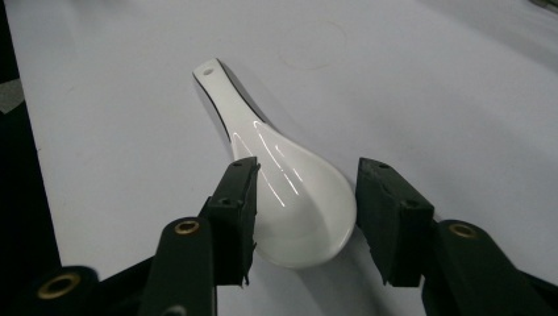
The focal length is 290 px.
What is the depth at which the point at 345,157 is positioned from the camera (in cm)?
12.8

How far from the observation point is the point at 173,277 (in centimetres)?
5.2

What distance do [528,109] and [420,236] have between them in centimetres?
9.6

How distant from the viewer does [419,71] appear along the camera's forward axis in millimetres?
139

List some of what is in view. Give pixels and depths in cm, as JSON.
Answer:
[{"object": "white ceramic spoon", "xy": [296, 198], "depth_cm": 9.6}]

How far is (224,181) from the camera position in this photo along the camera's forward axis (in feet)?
0.27

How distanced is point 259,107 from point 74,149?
0.375 ft

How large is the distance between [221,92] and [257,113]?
0.99 inches

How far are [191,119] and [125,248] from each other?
0.07 meters

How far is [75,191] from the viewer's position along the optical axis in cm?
15.3

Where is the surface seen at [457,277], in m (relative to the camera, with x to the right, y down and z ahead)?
(0.033, 0.022, 0.052)

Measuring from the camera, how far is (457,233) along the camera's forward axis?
0.06 metres

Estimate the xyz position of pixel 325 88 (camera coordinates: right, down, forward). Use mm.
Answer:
(24, -35, 147)

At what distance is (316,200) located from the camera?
0.09 m

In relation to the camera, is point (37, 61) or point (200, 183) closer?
point (200, 183)

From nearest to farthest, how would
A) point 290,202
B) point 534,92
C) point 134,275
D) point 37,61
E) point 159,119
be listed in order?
point 134,275 < point 290,202 < point 534,92 < point 159,119 < point 37,61

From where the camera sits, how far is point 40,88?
0.20 m

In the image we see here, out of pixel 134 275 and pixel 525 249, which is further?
pixel 525 249
